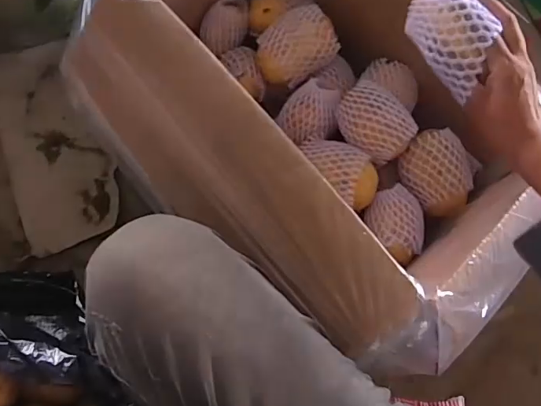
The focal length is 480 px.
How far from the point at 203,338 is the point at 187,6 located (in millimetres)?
445

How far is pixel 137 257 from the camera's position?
33.1 centimetres

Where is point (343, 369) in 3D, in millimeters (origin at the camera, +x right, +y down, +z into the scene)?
(60, 137, 380)

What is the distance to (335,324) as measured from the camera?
0.43 metres

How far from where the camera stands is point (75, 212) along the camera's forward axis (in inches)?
27.31

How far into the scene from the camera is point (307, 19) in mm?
576

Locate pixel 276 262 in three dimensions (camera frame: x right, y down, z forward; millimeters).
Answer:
(6, 55, 440)

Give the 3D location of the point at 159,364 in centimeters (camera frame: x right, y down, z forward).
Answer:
(-8.1, 11.6, 33.1)

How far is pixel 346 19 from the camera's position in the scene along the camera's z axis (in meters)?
1.02

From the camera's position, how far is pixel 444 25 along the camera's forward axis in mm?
367

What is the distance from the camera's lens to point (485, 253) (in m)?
0.42

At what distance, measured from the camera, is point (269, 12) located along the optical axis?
24.28 inches

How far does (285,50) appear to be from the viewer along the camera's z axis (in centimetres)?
58.9
